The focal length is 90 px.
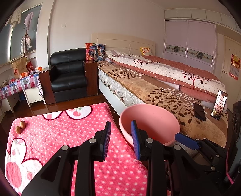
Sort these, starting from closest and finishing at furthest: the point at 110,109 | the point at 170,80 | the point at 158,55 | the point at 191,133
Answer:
1. the point at 191,133
2. the point at 170,80
3. the point at 110,109
4. the point at 158,55

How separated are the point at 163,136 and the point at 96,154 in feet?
1.290

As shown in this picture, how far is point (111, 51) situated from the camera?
60.69 inches

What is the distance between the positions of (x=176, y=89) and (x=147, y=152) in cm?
66.8

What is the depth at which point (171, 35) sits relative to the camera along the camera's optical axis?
209.7 cm

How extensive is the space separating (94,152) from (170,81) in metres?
0.706

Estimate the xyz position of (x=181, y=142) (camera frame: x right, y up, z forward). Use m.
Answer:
(0.121, -0.087, 0.143)

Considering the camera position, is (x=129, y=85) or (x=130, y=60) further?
(x=130, y=60)

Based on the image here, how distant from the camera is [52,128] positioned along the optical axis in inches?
10.77

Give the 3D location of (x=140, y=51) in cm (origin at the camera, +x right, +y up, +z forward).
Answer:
(50.1, 120.8, 209.5)

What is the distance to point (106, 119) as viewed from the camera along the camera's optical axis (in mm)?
344

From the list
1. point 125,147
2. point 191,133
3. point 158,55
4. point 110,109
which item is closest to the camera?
point 125,147

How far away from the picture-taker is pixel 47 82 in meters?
1.001

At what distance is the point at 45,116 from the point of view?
30.4cm

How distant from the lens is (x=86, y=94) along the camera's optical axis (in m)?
1.409

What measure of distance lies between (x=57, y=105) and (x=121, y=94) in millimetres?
1055

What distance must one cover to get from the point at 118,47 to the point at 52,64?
145.7cm

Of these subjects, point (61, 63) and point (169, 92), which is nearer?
point (169, 92)

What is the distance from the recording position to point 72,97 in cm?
130.1

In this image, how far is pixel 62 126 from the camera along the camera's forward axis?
0.291 metres

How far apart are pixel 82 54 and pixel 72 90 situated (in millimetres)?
770

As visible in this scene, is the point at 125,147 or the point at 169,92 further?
the point at 169,92

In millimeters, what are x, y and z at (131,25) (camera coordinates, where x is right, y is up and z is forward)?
(263, 1833, 1759)
